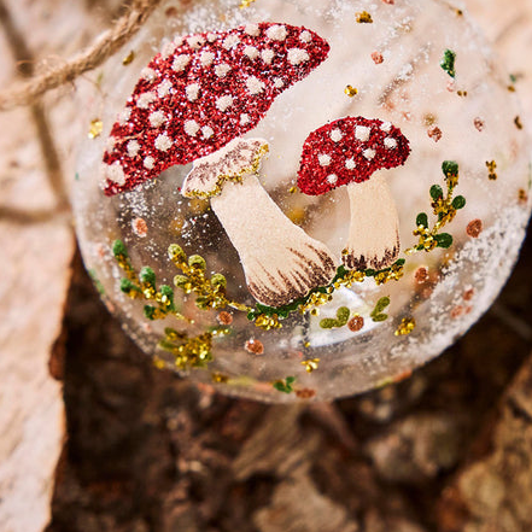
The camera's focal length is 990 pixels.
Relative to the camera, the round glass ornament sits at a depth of 6.5 inches.
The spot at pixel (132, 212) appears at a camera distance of 6.9 inches.
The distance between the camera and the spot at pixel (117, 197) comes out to 6.9 inches.
